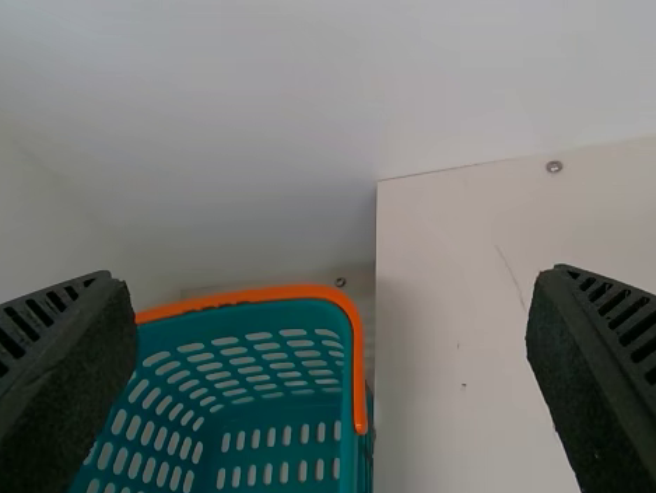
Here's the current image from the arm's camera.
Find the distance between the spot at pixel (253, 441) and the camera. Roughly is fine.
60 centimeters

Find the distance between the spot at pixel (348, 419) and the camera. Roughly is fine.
36 centimeters

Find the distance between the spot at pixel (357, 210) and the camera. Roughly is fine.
60 centimeters

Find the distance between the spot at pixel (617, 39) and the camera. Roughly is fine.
41 centimeters

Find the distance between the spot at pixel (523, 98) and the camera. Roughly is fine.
46 centimeters

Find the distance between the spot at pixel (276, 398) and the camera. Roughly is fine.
60 centimeters

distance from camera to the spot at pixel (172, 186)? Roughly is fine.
60 centimeters

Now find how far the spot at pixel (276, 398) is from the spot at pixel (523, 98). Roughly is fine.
39 centimeters

